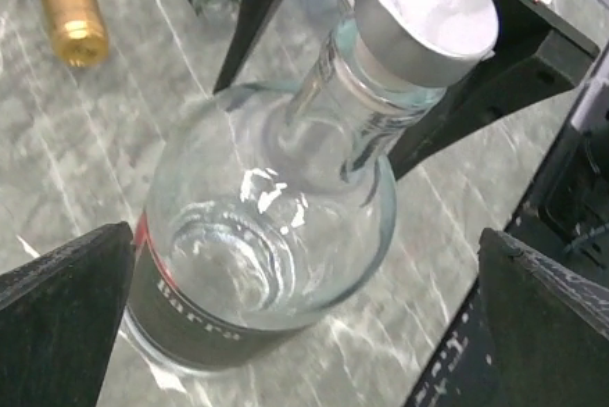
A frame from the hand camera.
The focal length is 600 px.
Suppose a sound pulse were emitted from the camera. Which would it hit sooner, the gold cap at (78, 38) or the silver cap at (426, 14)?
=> The silver cap
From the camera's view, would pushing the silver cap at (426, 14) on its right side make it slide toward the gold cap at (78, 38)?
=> Yes
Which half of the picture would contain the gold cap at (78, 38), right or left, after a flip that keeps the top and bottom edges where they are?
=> Right
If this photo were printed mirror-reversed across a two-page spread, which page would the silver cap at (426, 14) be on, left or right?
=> Left
